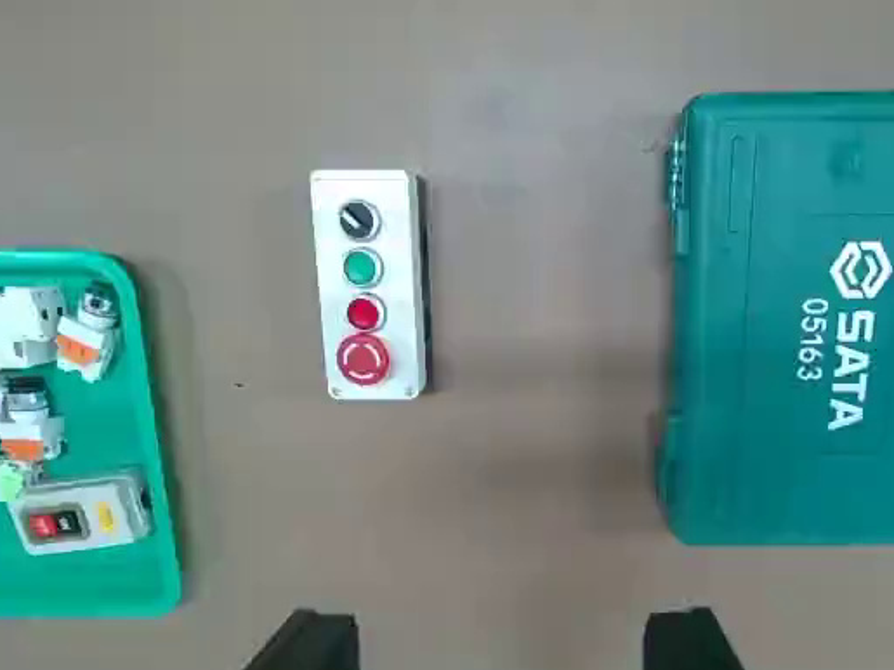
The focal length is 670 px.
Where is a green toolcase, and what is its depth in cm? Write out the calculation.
Position in the image: (823, 472)
Edge pixels: (845, 544), (859, 91)
Size in the image = sqrt((859 - 845)^2 + (544 - 91)^2) = 453 px
Actual size: about 34.0 cm
Depth = focal length * actual size / size in the image = 670 * 34.0 / 453 = 50.3 cm
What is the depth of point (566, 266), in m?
0.56
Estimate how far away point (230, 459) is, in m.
0.61
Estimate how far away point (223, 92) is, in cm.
52.6
